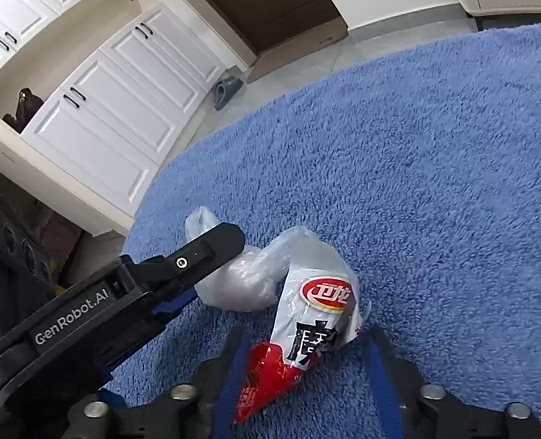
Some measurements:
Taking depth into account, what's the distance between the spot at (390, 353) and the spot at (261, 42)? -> 2497mm
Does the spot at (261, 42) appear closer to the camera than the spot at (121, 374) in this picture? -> nope
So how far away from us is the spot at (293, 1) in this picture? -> 1704mm
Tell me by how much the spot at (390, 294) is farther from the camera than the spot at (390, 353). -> 27mm
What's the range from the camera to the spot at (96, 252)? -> 2092mm
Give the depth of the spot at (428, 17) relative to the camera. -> 1053mm
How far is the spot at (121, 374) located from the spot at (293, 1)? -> 2250mm
